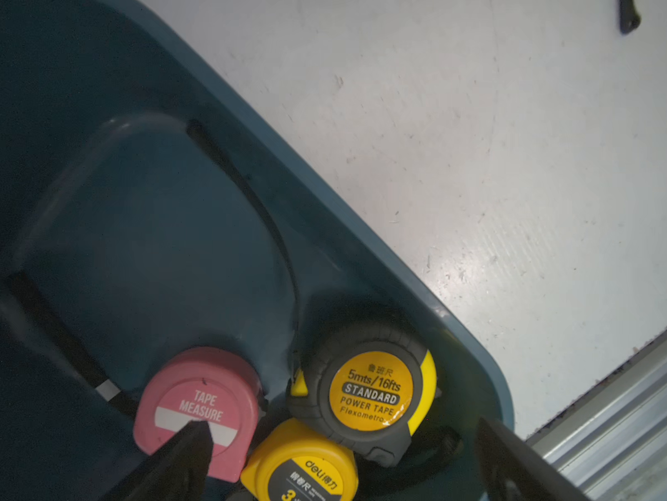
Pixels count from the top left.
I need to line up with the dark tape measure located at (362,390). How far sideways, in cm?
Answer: 1.8 centimetres to the right or so.
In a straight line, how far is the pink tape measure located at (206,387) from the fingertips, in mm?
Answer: Something like 72 millimetres.
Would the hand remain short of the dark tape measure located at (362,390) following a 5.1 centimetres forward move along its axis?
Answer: no
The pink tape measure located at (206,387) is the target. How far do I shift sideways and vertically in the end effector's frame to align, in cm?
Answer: It's 5.7 centimetres to the left and 2.5 centimetres down in the gripper's frame.
